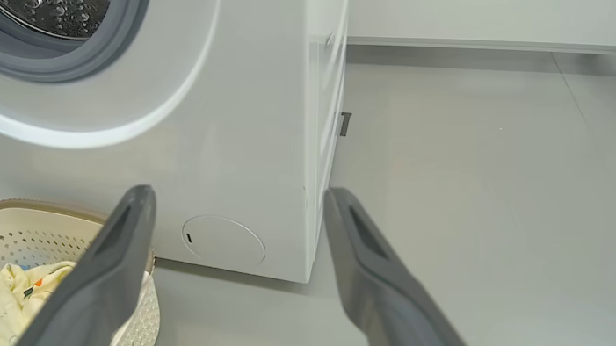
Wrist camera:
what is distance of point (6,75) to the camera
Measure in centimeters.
43.5 cm
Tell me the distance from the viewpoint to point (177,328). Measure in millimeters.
546 mm
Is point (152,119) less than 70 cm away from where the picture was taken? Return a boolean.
true
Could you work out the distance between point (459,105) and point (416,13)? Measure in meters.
0.214 m
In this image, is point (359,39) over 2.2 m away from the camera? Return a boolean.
false
